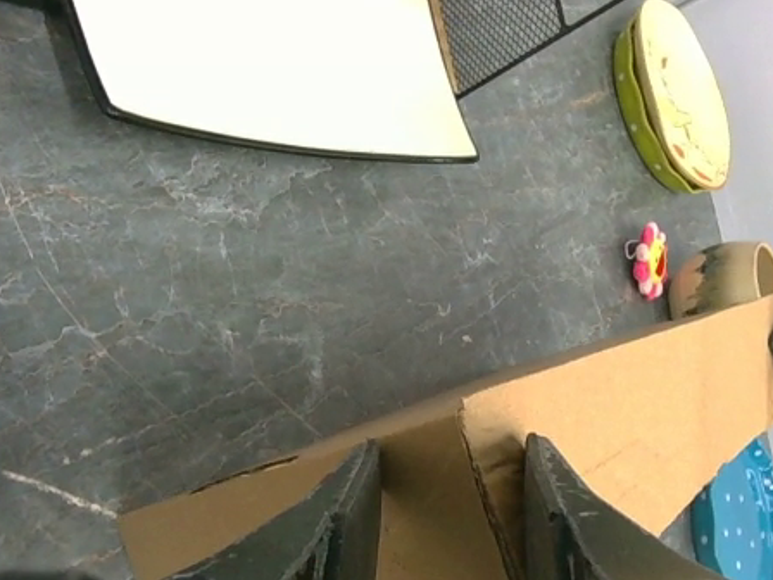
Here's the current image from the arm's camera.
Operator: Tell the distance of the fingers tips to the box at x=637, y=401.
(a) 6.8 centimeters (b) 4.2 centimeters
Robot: a
